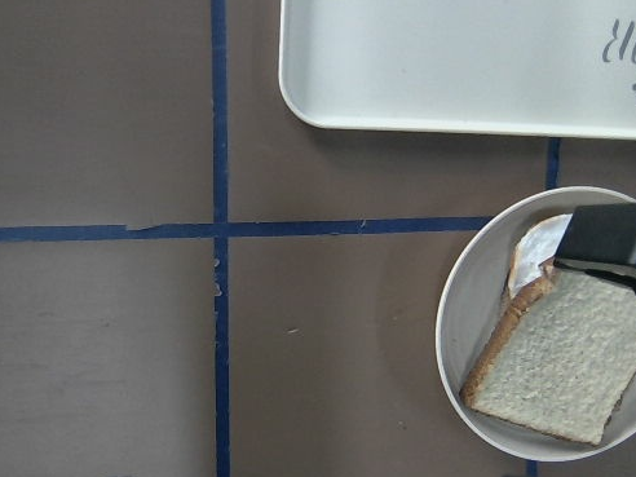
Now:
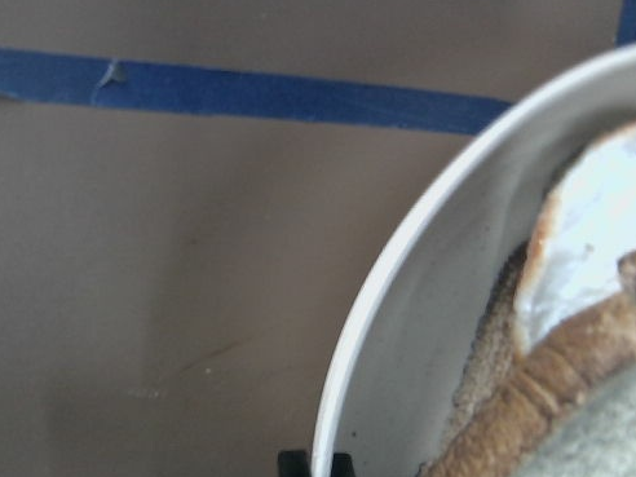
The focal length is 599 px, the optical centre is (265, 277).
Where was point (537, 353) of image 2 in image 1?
[514, 298]
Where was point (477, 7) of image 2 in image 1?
[484, 186]
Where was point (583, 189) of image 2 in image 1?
[524, 247]
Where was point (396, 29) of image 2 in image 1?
[454, 198]
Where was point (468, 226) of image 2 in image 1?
[488, 263]
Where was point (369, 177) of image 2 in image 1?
[449, 248]
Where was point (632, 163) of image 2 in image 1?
[544, 237]
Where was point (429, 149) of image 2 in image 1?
[471, 236]
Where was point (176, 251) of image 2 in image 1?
[383, 277]
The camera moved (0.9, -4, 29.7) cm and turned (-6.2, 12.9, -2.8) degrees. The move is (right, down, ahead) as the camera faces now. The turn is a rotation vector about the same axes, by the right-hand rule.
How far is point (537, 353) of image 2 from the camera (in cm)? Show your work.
In image 1: (514, 298)
Lens distortion: small
With the camera's turn undone = (514, 298) rotated by (6.2, -12.9, 2.8) degrees = (368, 242)
Parallax in x = 368 - 537 = -169 px
Pixels from centre = 368 - 265 = 103 px
Depth = (focal length * move right - pixels from centre * move ahead) / parallax = (599 * 0.9 - 103 * 29.7) / (-169) = (539.1 - 3059.1) / (-169) = -2520 / (-169) = 14.9 cm
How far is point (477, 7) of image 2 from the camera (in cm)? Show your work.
In image 1: (484, 186)
Lens distortion: small
With the camera's turn undone = (484, 186) rotated by (6.2, -12.9, 2.8) degrees = (349, 132)
Parallax in x = 349 - 477 = -128 px
Pixels from centre = 349 - 265 = 84 px
Depth = (focal length * move right - pixels from centre * move ahead) / parallax = (599 * 0.9 - 84 * 29.7) / (-128) = (539.1 - 2494.8) / (-128) = -1955.7 / (-128) = 15.3 cm
